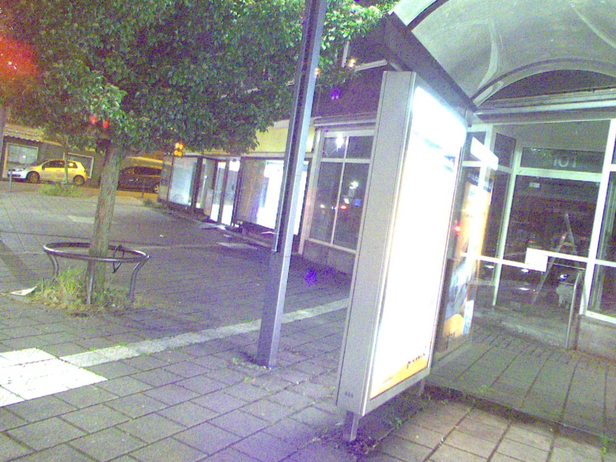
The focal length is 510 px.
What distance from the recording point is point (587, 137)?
26.7 ft

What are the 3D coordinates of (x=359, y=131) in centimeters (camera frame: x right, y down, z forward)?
(113, -210, 1120)

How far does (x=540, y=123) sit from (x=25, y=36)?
22.2 ft

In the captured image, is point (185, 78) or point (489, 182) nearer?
point (185, 78)

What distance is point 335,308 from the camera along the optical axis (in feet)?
24.6

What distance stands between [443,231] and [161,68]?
3.53 meters

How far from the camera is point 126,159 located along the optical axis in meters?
6.25

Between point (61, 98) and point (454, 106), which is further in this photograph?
point (61, 98)

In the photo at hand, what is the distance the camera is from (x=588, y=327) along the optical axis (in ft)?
22.0

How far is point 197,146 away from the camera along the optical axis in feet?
20.2

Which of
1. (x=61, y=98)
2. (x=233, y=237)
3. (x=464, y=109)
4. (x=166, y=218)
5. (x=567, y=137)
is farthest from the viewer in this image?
(x=166, y=218)

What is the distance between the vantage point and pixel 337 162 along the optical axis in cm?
1178

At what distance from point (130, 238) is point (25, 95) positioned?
7.66 m

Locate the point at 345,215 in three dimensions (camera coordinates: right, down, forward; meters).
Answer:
(0.95, -0.39, 13.18)

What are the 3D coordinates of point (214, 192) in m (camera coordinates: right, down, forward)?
(-3.45, -1.37, 18.97)

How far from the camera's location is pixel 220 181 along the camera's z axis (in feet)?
63.2

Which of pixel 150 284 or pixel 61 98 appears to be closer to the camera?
pixel 61 98

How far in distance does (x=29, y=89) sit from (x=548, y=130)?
733 cm

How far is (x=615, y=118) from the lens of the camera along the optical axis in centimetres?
675

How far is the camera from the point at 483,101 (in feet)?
14.5

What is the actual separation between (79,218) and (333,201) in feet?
25.3

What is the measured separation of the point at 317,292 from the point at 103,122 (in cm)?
450

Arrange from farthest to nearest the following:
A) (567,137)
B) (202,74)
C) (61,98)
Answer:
(567,137) > (202,74) > (61,98)
